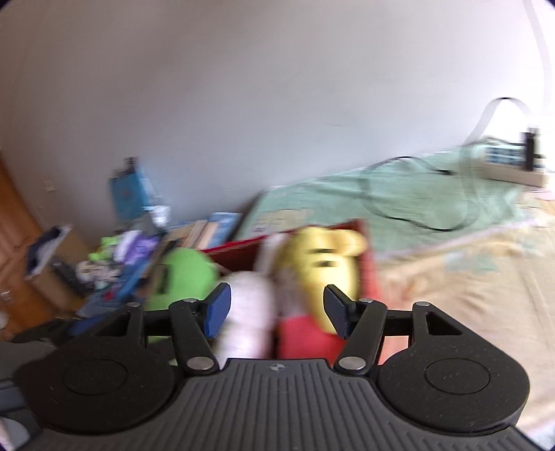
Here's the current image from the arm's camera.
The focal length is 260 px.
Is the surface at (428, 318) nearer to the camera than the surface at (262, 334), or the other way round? the surface at (428, 318)
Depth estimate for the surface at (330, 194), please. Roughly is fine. approximately 591 mm
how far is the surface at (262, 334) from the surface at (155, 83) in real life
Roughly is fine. approximately 725 mm
